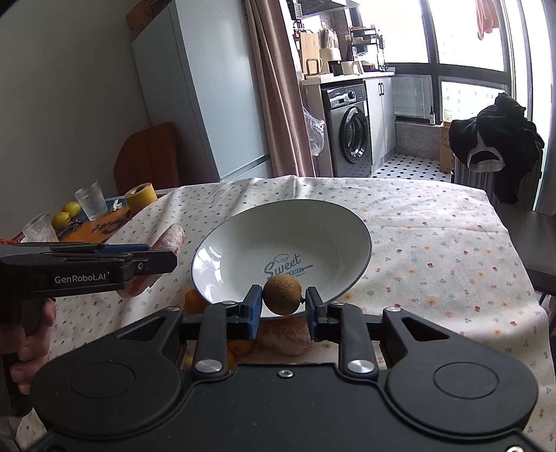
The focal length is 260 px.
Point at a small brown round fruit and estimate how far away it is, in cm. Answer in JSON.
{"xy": [282, 289], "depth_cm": 13.7}
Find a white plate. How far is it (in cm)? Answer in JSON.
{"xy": [319, 242], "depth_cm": 33.0}
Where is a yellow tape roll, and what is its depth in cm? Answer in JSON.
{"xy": [139, 196], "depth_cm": 55.6}
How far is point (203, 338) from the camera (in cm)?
6.9
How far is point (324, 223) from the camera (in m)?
0.341
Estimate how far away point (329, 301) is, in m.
0.213
